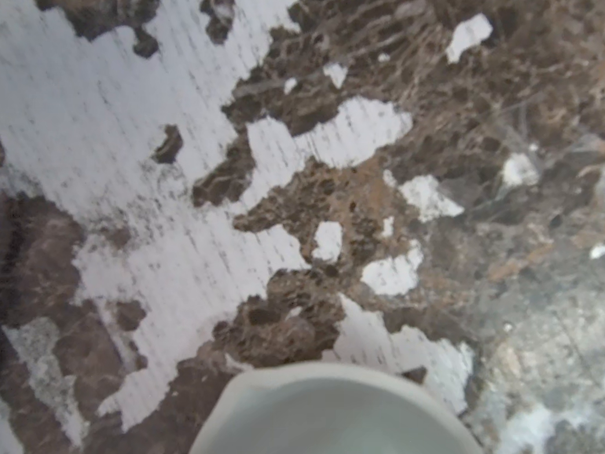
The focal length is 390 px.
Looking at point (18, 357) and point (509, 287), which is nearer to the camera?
point (509, 287)

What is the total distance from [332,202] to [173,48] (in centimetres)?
5.2

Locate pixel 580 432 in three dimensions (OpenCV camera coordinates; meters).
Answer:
(0.068, 0.047, 0.087)

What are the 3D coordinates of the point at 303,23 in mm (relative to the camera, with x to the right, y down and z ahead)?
(1, -44, 95)

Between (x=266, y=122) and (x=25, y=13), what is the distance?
66 mm

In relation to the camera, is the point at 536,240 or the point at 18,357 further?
the point at 18,357

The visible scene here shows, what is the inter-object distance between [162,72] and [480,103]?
0.251 feet

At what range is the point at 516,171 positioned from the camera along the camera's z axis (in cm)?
8.8

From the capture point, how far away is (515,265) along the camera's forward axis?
0.290 feet

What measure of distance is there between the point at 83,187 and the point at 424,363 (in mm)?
96

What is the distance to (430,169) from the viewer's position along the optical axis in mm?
91

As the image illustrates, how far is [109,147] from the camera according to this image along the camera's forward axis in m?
0.104

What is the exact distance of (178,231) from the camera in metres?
0.102

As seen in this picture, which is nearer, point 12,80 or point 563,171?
point 563,171

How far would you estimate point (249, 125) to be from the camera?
9.8 cm

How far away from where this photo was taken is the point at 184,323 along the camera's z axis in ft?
0.336

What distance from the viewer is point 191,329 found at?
0.335ft

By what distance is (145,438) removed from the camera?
4.14 inches

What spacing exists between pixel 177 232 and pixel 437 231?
0.065 meters

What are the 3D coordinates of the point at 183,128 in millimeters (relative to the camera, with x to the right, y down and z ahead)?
(-29, -22, 101)

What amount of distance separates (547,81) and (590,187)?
0.025 meters
